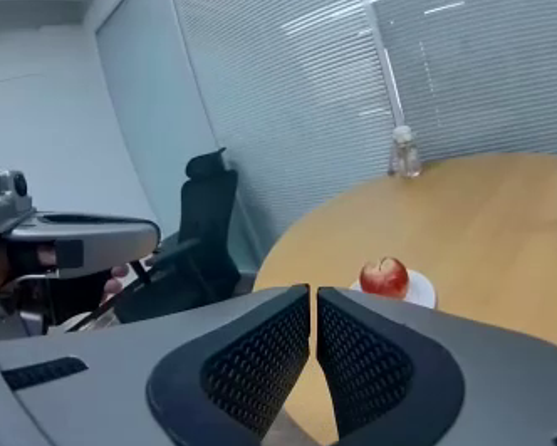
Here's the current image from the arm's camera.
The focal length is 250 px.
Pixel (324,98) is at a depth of 104.7 centimeters.
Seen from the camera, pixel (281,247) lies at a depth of 69.7 centimeters.
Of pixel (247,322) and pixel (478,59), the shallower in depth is pixel (247,322).
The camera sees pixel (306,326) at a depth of 11.3 centimeters.
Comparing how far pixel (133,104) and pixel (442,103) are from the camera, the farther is pixel (133,104).
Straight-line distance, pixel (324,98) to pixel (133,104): 157.3 centimeters.
